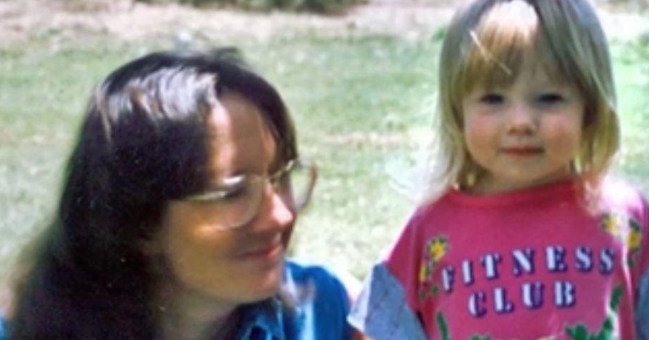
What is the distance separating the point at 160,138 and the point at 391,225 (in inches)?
92.9

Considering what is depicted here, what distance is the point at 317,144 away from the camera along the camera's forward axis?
4.92 metres

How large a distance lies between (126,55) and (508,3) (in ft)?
9.99

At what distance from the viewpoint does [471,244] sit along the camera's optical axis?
2.18m

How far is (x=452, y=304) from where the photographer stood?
2178mm

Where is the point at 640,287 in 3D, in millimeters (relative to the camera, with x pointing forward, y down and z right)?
(2201, 150, 405)

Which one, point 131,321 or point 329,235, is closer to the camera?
point 131,321

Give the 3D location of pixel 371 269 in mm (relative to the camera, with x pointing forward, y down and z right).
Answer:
(2270, 132, 62)

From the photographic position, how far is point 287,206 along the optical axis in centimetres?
225

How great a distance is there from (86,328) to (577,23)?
30.0 inches

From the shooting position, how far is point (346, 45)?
503 centimetres

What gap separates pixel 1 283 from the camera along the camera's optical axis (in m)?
2.42

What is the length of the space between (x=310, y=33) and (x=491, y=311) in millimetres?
2967

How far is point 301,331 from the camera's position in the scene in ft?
7.99

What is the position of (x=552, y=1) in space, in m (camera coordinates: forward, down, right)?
(2.15, -0.21, 0.28)

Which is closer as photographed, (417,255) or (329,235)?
(417,255)

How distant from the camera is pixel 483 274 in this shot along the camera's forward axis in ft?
7.11

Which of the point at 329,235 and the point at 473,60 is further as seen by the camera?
the point at 329,235

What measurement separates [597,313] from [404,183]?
0.32 m

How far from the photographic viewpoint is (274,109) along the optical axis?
225 cm

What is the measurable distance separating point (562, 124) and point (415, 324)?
1.10ft
